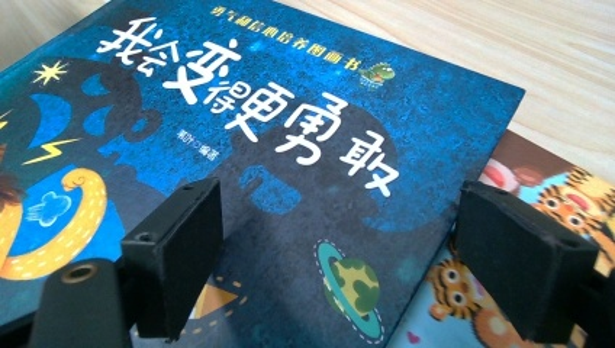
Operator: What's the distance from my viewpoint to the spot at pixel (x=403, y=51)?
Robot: ~13.7 cm
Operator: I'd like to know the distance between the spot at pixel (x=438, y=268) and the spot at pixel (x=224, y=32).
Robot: ~14.5 cm
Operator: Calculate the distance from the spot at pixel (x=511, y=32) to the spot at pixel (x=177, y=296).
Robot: ~22.5 cm
